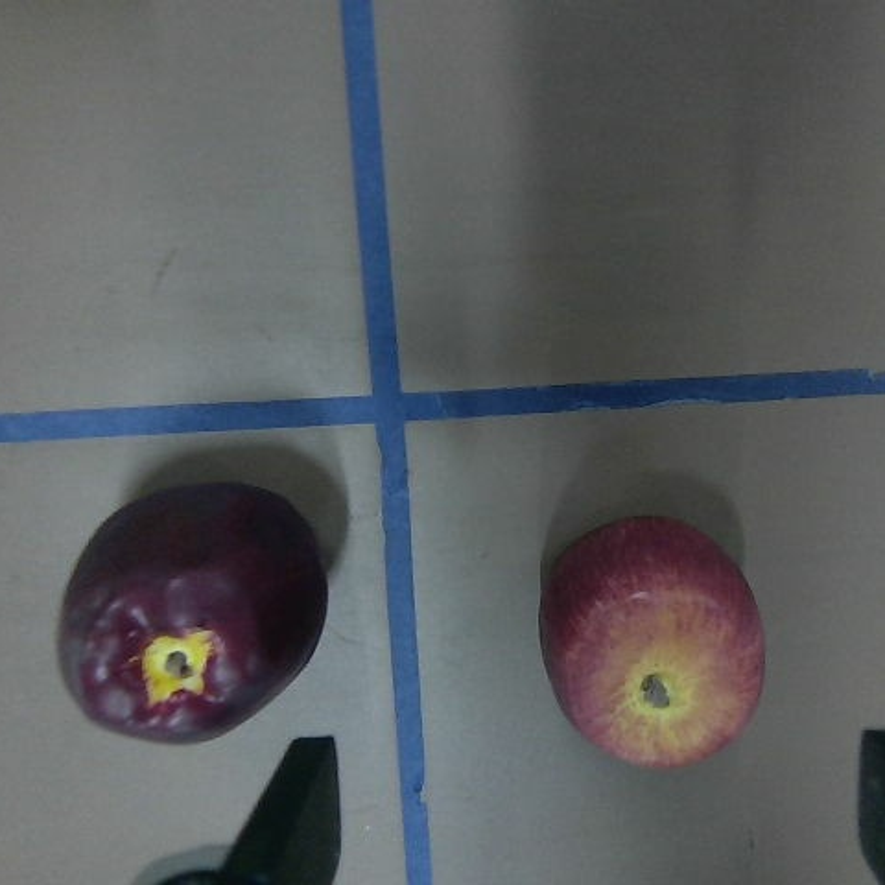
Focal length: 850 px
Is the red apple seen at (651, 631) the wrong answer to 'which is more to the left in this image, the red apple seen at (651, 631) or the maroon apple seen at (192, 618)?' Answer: yes
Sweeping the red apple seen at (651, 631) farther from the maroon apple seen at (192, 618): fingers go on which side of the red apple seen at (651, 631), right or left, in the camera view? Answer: left
